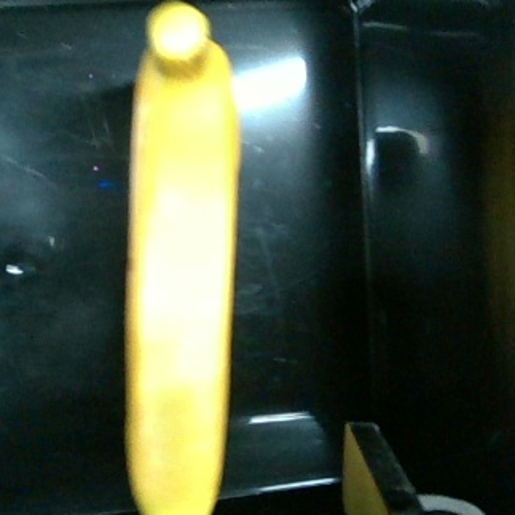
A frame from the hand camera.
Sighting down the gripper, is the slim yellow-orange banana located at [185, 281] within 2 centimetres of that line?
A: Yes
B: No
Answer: B
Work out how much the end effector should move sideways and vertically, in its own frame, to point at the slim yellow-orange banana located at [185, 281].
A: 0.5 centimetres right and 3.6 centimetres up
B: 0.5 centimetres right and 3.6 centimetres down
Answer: A
